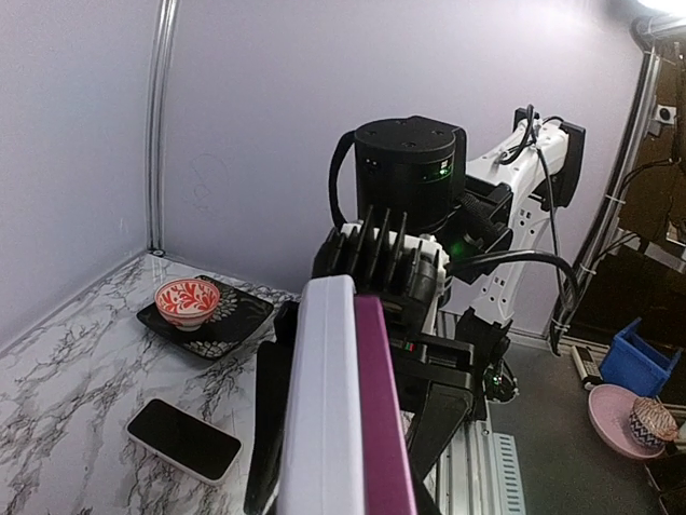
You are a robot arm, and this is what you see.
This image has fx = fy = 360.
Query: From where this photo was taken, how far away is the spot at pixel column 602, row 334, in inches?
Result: 30.9in
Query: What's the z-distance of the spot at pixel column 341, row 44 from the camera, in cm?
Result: 62.5cm
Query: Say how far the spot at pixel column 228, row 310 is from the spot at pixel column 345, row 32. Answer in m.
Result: 0.576m
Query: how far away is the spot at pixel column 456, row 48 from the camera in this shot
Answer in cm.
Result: 58.1cm
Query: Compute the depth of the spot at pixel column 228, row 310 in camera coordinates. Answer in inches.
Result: 25.7in
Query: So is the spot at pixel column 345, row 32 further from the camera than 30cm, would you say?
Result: yes
